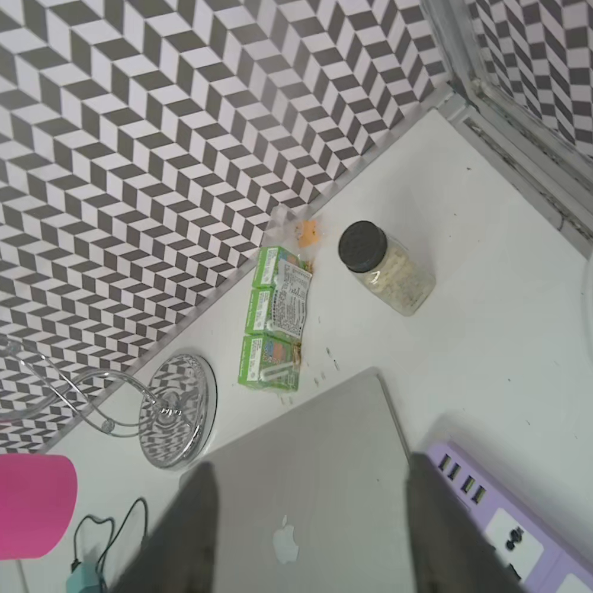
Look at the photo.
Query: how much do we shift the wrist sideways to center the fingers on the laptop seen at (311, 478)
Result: 2.4 centimetres right
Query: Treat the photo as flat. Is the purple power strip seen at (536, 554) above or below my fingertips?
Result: Below
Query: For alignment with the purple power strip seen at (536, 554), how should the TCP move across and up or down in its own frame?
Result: 16.7 centimetres right, 20.5 centimetres down
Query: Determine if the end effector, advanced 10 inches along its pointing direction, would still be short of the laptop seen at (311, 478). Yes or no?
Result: No
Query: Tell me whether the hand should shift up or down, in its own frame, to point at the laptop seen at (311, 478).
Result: Down
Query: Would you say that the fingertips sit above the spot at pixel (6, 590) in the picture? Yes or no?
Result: Yes
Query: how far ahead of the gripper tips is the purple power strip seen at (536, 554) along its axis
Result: About 9.5 centimetres
